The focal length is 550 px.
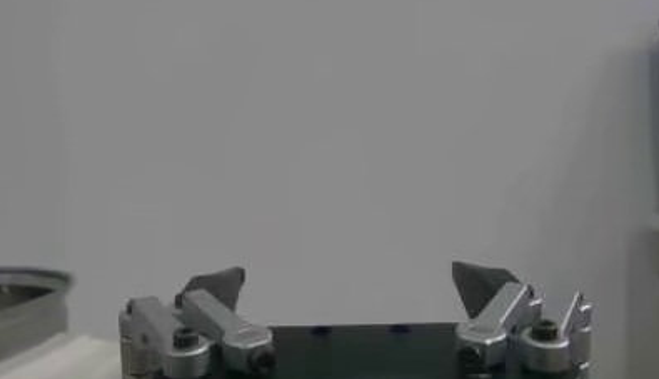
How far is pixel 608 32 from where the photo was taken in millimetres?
655

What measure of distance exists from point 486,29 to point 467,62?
0.152 feet

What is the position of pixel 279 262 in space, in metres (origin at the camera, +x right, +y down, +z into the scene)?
(-0.057, 0.084, 0.641)

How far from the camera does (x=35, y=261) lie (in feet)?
2.069

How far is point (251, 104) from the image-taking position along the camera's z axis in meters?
0.641

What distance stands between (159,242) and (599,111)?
1.789 feet

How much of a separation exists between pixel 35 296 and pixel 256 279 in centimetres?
29.5

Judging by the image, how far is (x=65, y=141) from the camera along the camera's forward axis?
0.622m

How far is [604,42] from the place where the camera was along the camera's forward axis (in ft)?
2.149

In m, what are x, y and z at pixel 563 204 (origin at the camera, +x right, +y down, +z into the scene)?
(0.280, 0.018, 0.655)

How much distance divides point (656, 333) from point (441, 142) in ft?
1.148

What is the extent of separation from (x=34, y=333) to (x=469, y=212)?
49.0cm

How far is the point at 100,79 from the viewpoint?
621mm

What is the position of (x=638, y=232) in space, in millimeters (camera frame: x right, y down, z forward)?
(375, 52, 663)

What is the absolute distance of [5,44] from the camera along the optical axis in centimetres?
61.3

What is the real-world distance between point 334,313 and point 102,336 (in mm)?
264

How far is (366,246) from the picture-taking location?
2.106 feet

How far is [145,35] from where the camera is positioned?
2.034ft
